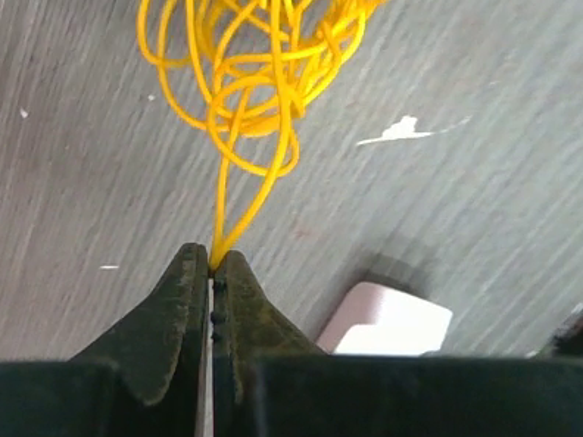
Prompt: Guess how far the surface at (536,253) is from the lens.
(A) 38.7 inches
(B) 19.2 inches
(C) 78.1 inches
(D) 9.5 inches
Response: (D) 9.5 inches

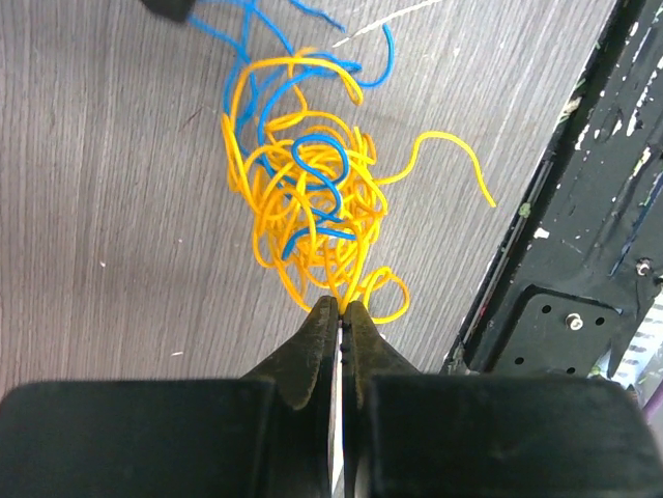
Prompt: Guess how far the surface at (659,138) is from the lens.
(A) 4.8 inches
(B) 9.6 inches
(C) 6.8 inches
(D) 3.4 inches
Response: (B) 9.6 inches

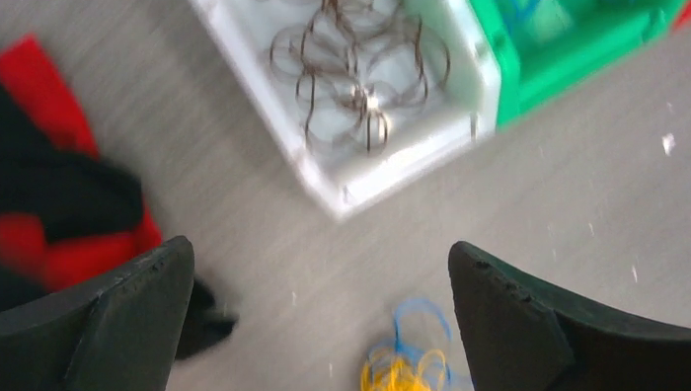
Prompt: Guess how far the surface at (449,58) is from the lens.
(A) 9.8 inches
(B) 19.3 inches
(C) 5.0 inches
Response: (A) 9.8 inches

